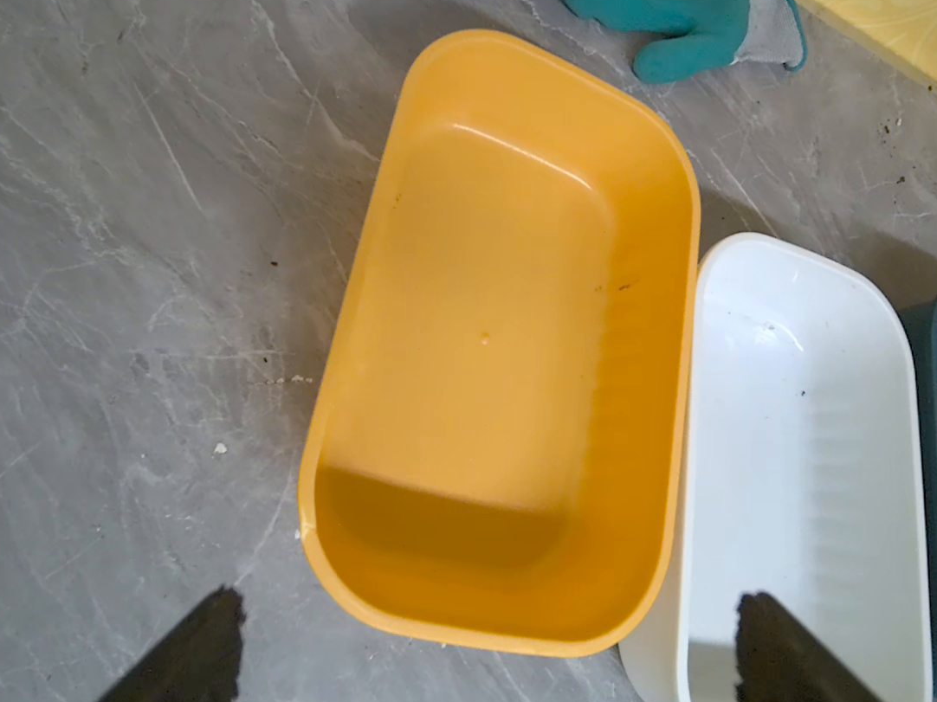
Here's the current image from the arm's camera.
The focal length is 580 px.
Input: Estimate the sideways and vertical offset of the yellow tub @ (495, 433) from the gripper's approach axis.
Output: Right: 0.8 centimetres, down: 10.6 centimetres.
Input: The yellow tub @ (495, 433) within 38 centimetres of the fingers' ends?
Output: Yes.
